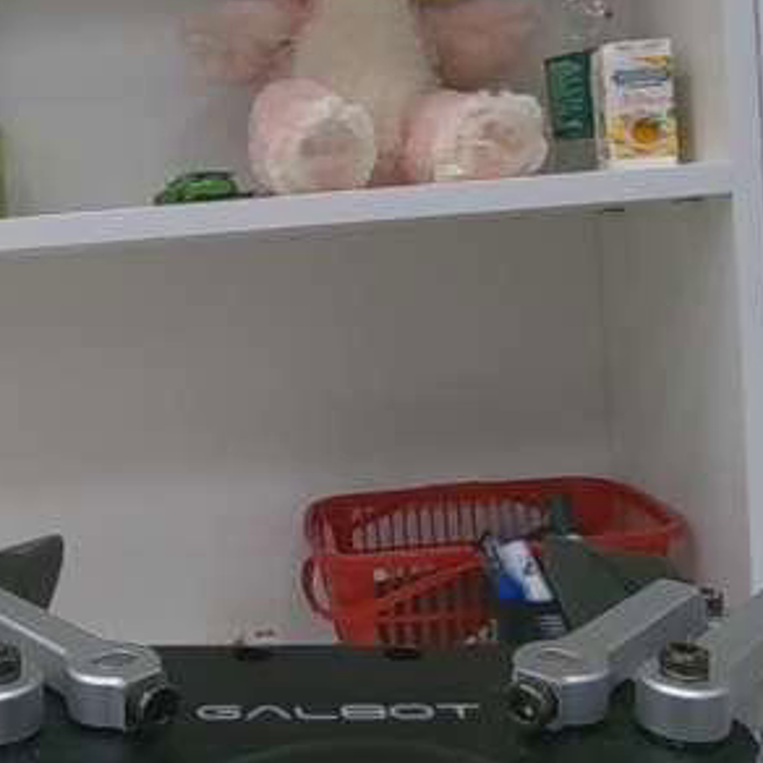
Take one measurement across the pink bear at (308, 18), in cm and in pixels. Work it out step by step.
Actual span ≈ 23.7 cm
Edges: (185, 28), (524, 3)
Apparent span = √((524 - 185)² + (28 - 3)²) = 340 px
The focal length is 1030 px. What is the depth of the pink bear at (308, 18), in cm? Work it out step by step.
Distance = focal length × actual span / apparent span = 1030 × 23.7 / 340 = 71.8 cm
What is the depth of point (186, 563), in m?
0.836
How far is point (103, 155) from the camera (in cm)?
81.9
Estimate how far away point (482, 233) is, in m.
0.820
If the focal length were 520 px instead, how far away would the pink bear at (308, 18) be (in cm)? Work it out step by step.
Distance = focal length × actual span / apparent span = 520 × 23.7 / 340 = 36.2 cm
